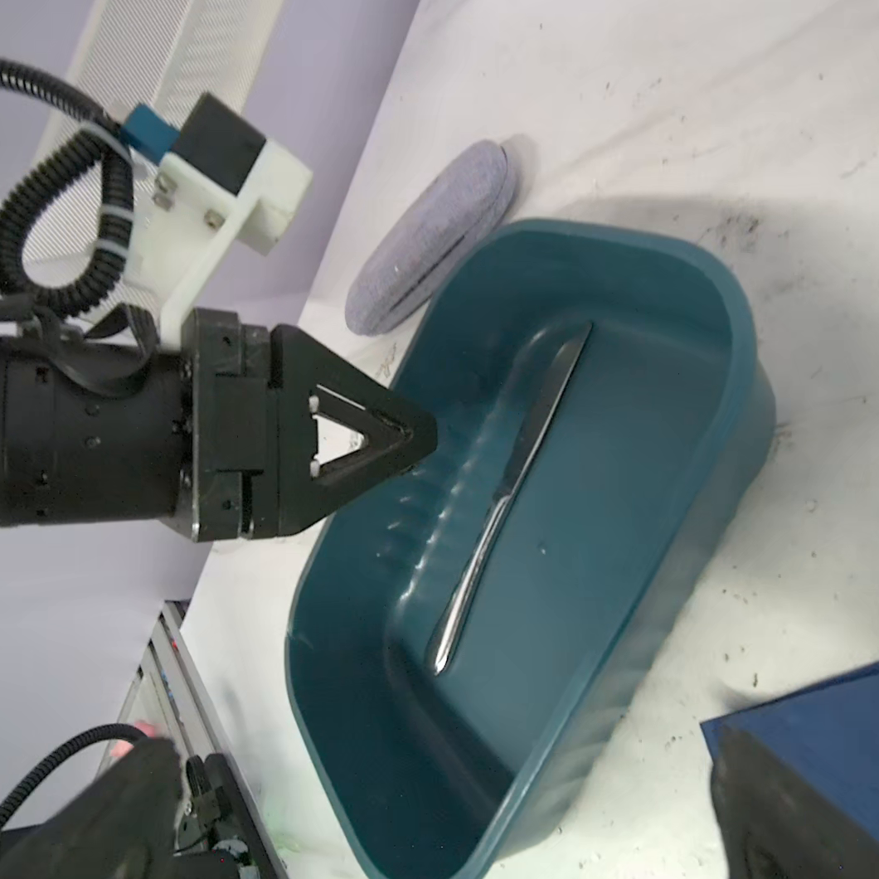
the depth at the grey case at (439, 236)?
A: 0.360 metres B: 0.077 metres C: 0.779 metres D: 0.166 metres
A
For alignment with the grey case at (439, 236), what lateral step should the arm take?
0.005 metres right
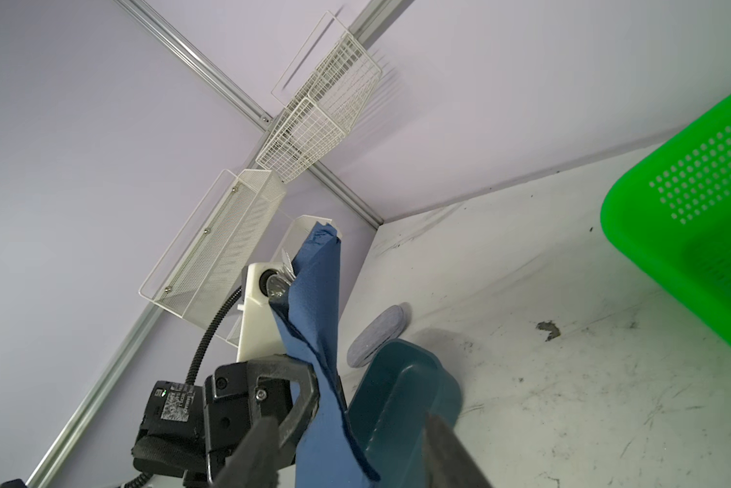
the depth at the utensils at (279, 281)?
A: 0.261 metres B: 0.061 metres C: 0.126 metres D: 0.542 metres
A
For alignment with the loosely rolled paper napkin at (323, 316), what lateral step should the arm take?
0.011 metres left
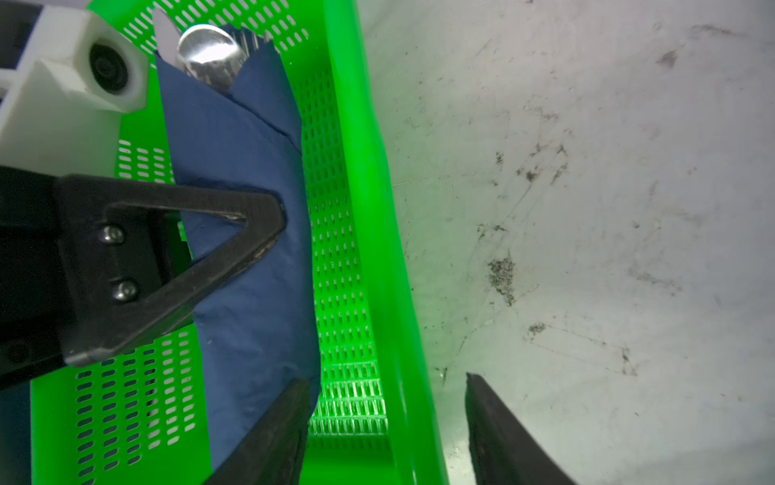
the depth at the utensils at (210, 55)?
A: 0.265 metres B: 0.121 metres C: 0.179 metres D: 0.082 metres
B
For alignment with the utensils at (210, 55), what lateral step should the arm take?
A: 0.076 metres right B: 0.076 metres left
B
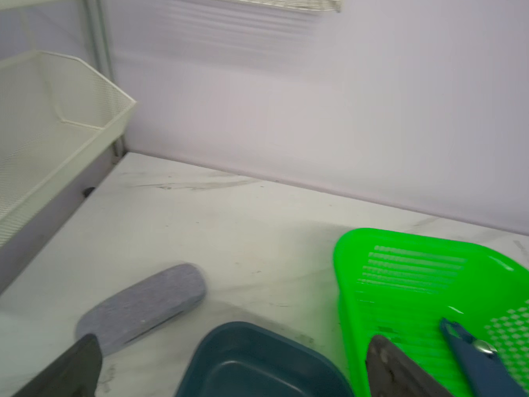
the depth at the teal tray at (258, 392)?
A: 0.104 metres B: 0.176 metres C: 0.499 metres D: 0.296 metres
D
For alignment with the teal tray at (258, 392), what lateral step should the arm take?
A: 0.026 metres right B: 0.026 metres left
A
